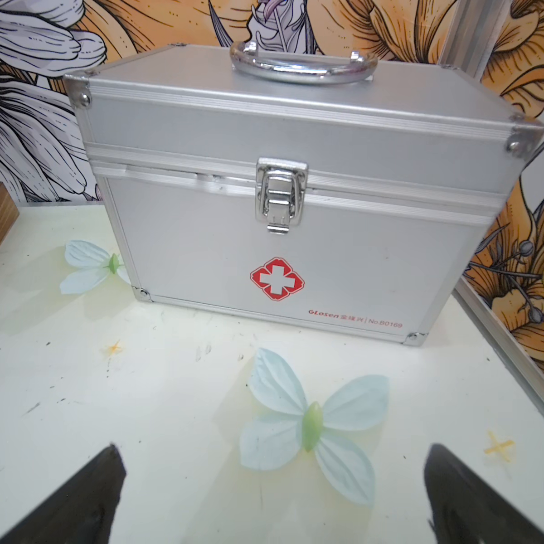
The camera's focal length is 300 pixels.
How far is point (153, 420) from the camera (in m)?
0.205
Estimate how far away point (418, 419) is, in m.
0.214
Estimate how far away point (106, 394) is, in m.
0.216
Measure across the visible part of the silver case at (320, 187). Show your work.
Actual size ~ 24.8 cm
Opposite edges: (85, 148), (494, 216)
Size in the image = sqrt((494 - 85)**2 + (216 - 148)**2) = 415 px
